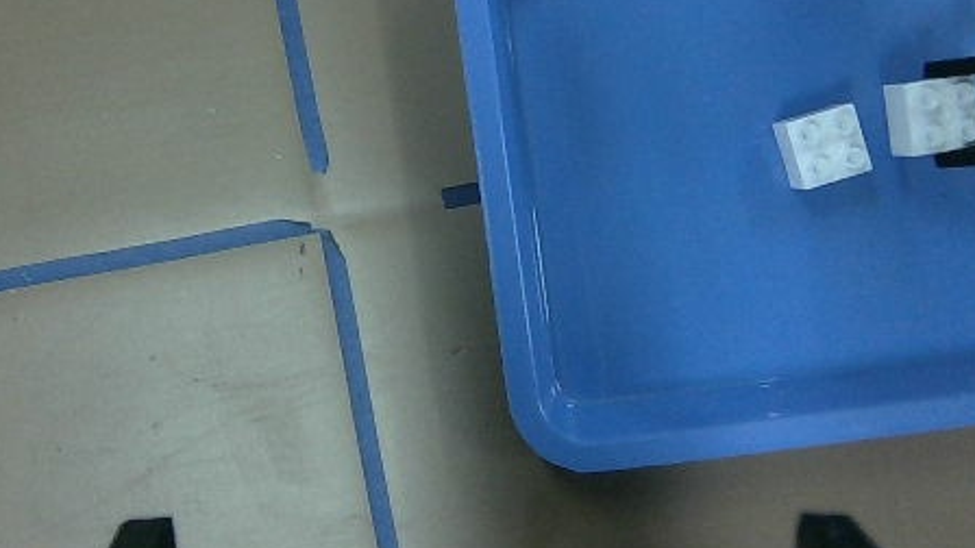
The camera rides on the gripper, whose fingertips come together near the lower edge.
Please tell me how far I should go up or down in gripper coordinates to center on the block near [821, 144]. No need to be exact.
up: 33 millimetres
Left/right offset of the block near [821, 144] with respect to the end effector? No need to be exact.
right: 170 millimetres
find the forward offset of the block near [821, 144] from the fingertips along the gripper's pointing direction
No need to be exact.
304 millimetres
